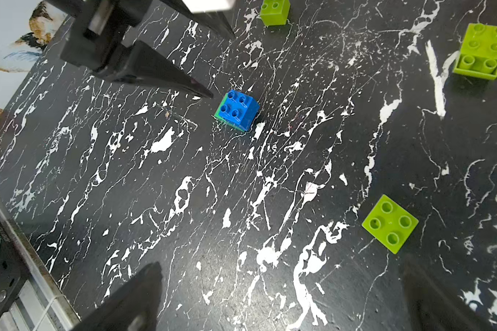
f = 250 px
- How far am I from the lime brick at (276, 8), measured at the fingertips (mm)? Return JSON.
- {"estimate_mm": 302}
